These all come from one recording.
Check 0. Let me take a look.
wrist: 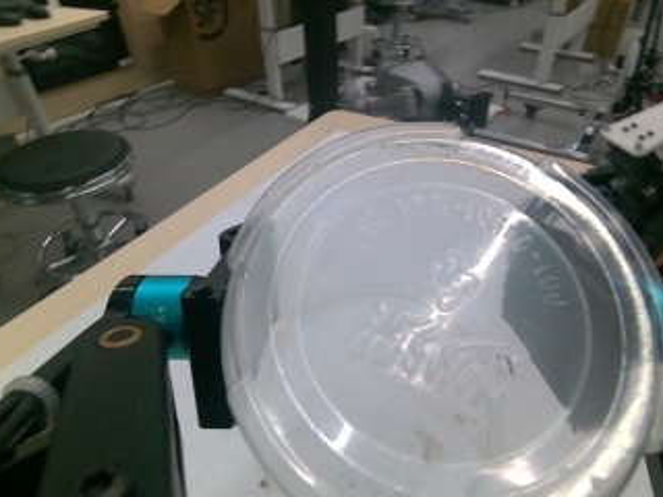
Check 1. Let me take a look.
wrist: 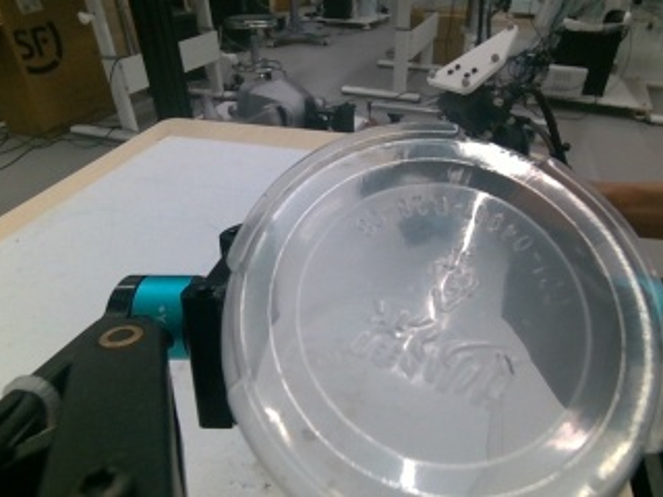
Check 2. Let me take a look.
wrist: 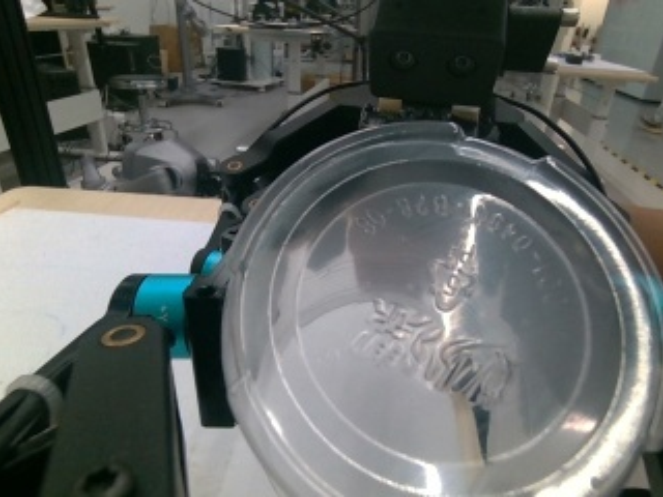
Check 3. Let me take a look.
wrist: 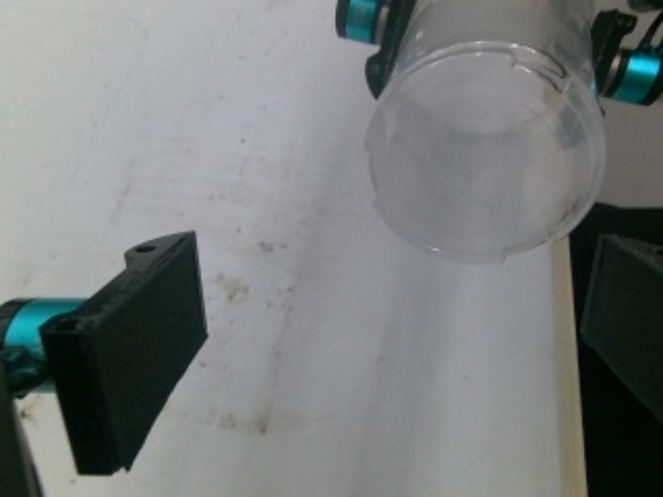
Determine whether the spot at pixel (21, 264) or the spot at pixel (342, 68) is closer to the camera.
The spot at pixel (21, 264)
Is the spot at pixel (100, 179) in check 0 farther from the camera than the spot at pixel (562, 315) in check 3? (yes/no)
Yes
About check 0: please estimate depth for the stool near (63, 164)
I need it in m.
1.10m
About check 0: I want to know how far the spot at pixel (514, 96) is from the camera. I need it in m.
2.25m
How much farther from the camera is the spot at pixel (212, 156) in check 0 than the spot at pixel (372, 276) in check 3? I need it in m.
1.75m
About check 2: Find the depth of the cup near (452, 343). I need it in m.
0.07m
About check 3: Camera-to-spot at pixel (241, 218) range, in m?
0.28m
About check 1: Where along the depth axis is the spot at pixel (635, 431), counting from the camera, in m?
0.06m
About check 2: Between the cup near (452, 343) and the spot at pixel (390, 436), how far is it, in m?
0.02m
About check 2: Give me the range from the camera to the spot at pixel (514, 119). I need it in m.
0.16m
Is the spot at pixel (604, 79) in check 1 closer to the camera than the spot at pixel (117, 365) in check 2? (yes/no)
No
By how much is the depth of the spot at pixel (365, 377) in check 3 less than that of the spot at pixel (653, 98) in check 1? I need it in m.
2.37m
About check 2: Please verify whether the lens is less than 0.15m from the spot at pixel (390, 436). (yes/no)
Yes
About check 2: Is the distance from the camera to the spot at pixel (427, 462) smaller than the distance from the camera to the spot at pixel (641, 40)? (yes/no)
Yes
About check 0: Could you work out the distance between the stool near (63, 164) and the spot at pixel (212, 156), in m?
0.93m
